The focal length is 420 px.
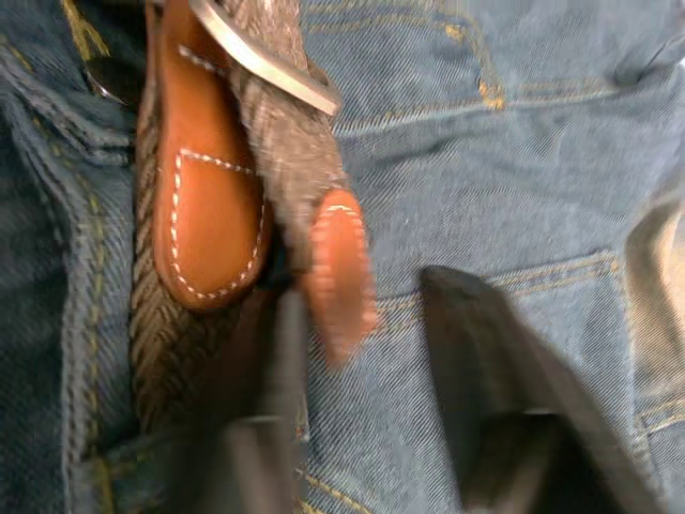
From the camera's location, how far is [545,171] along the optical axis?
0.590 ft

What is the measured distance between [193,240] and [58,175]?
0.028 m

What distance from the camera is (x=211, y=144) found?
0.083m

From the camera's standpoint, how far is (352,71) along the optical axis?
0.444 ft

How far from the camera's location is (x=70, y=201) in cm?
7.6

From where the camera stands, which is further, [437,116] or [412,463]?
[437,116]

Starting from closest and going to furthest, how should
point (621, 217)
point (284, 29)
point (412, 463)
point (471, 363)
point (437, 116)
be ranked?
point (471, 363)
point (284, 29)
point (412, 463)
point (437, 116)
point (621, 217)

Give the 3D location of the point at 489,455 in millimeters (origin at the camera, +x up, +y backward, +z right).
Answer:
(-30, -61, 22)

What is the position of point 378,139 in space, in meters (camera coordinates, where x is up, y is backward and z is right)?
(0.037, -0.137, 0.011)

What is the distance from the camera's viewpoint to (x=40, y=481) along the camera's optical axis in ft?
0.249

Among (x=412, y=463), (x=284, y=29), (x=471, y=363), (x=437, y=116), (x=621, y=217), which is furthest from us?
(x=621, y=217)

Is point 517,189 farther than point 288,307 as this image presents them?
Yes

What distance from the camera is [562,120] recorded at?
0.625ft

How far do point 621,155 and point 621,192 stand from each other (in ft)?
0.057

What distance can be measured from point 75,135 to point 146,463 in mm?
63

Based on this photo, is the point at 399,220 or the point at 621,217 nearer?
the point at 399,220

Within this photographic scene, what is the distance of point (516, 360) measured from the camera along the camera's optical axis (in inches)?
2.48

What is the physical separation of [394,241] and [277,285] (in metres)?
0.058

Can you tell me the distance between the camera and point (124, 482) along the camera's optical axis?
2.74 inches

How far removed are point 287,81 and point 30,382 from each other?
75 millimetres

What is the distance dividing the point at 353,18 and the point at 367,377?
4.55 inches

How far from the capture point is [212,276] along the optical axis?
0.083 m

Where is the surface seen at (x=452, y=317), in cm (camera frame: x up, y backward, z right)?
(-1.2, -7.4, 1.9)
